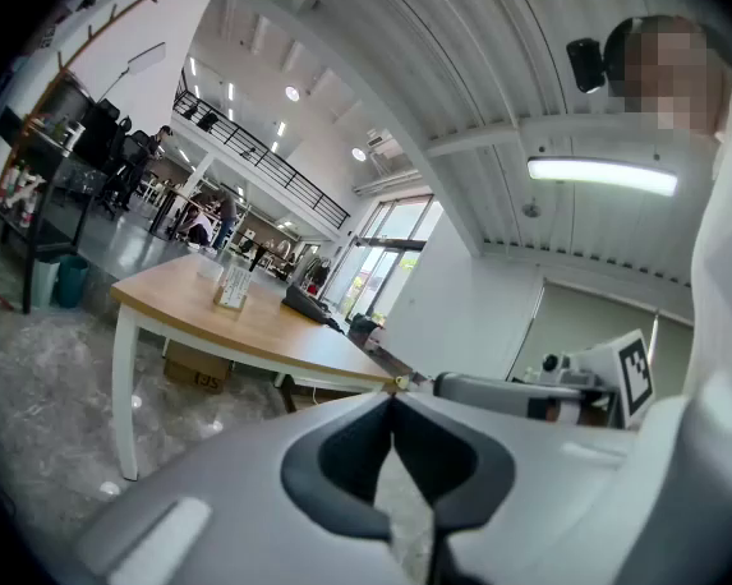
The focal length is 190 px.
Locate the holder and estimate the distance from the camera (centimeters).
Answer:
(231, 286), 61.5 centimeters

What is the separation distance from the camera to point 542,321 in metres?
1.930

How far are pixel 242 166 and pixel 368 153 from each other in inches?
141.30

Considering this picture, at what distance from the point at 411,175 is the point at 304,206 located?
3308mm

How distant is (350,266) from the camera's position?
5795 mm

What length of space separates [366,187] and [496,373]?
6.123 meters

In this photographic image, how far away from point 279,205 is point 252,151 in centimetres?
180.8

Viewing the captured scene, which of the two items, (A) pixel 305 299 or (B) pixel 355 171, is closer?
(A) pixel 305 299

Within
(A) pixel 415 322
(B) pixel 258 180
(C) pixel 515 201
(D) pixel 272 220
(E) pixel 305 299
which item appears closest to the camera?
(E) pixel 305 299

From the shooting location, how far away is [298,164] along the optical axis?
5.137 m

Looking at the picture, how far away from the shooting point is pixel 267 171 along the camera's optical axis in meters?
4.882

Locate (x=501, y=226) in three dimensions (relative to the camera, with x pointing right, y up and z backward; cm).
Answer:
(184.5, 93.0, -221.1)

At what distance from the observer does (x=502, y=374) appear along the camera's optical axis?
74.45 inches

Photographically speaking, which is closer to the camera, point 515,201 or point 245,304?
point 245,304

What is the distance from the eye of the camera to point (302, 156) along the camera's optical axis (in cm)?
507.6

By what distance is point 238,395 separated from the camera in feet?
3.684

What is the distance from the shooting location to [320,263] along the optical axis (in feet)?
19.375

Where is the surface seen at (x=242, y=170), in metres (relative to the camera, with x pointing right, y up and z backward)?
(-3.473, 3.345, -4.416)
